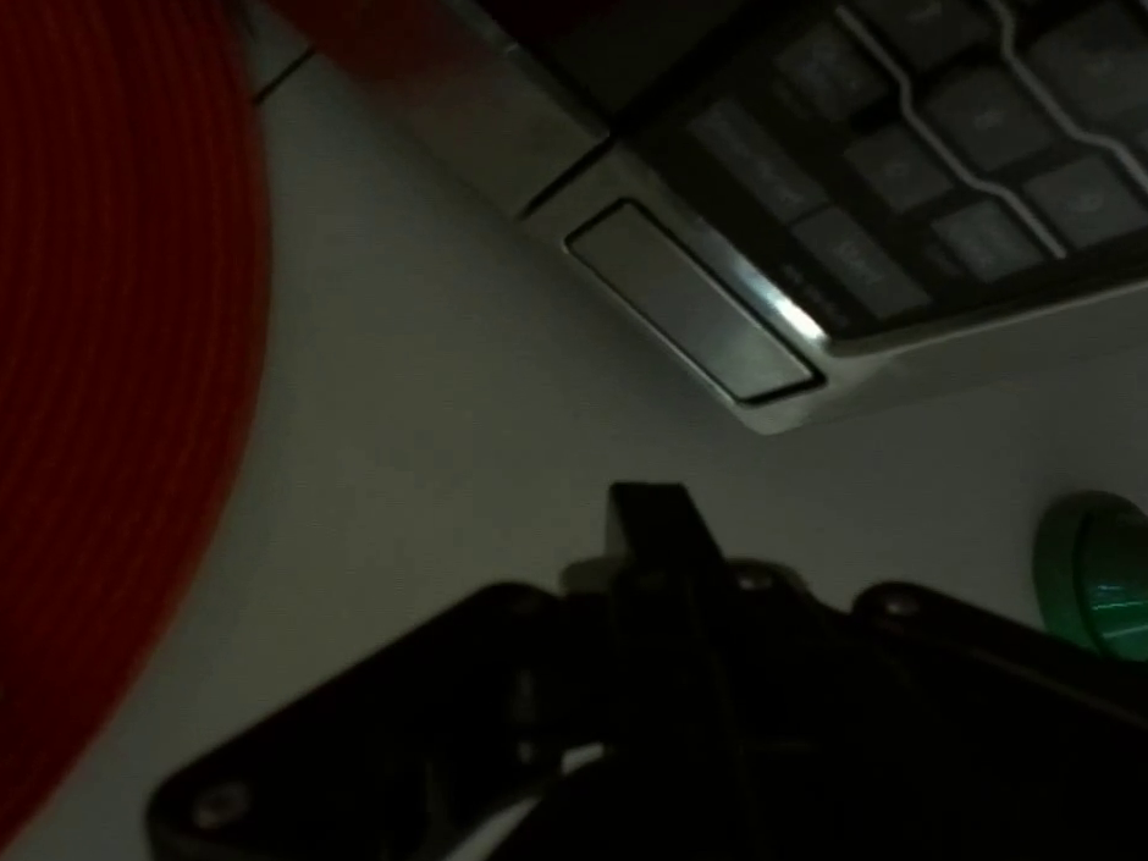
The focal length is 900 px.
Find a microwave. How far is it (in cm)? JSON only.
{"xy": [901, 199], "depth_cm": 16.0}
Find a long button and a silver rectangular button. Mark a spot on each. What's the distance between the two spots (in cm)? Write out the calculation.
Long button: at (831, 236), depth ~ 17.4 cm
Silver rectangular button: at (619, 246), depth ~ 20.5 cm
Difference across the image ~ 3.7 cm
Depth difference = 20.5 - 17.4 = 3.1 cm
Total distance = sqrt(difference across the image**2 + depth difference**2) = sqrt(3.7**2 + 3.1**2) = 4.8 cm
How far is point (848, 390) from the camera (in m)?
0.205
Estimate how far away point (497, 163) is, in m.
0.203
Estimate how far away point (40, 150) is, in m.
0.191
